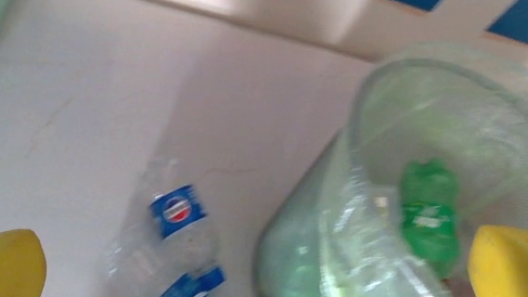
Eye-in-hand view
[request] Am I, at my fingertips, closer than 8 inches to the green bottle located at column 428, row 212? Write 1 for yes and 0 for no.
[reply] 0
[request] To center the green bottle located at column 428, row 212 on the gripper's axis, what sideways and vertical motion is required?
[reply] right 6.9 inches and down 8.7 inches
